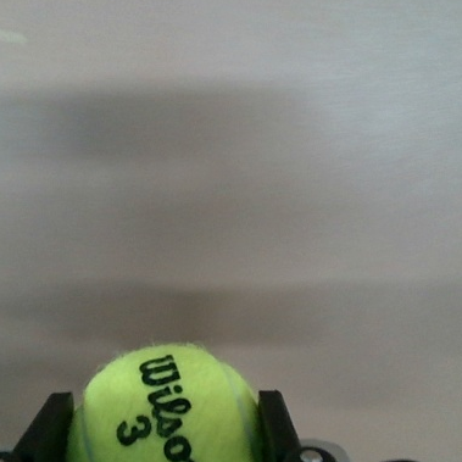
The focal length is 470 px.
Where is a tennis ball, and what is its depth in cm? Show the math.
Location: (166, 437)
Endpoints: (68, 437), (260, 437)
Apparent size = 260 - 68 = 192 px
True size ≈ 5.5 cm
Distance from the camera = focal length × true size / apparent size = 470 × 5.5 / 192 = 13.5 cm
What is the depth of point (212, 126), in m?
0.210
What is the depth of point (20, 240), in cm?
23.6
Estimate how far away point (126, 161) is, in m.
0.219
